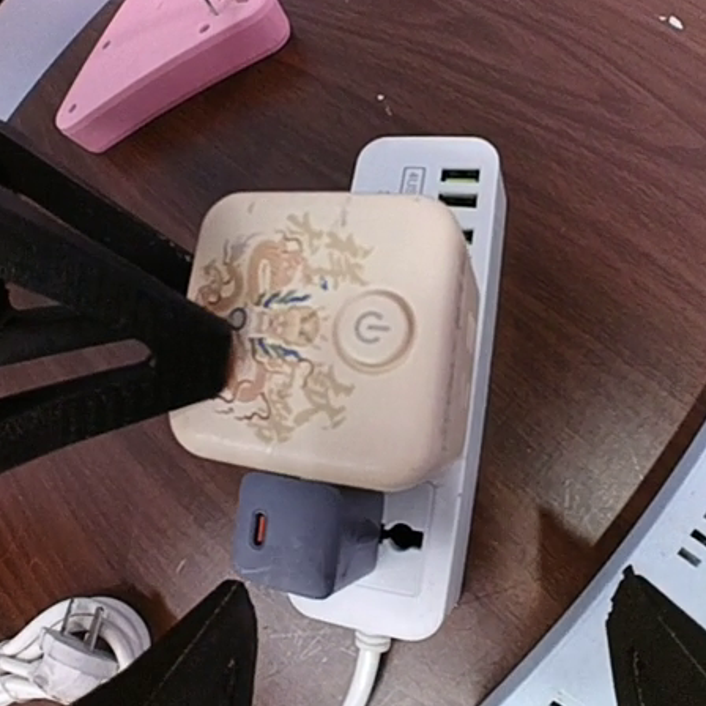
Imagine someone sliding the small pink charger at 197,19 over to the white adapter at 410,591. Right or left, in the image? Answer: right
If the robot picked up the white adapter at 410,591 and set it down at the small pink charger at 197,19, would the object move farther from the camera or closer to the camera? Answer: farther
Does the small pink charger at 197,19 need to move down or up in the image so that it reaches the white adapter at 410,591? Answer: down
